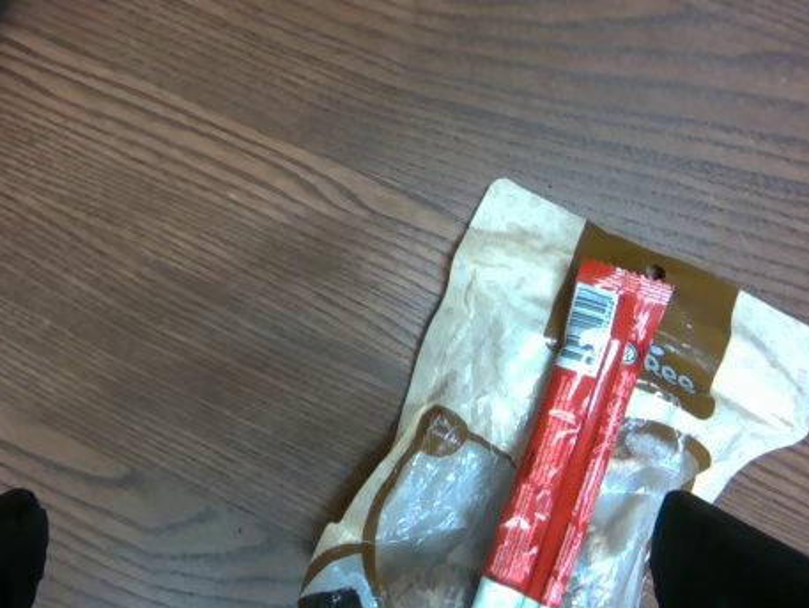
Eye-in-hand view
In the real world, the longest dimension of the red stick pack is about 12 centimeters.
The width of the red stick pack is 3 centimeters.
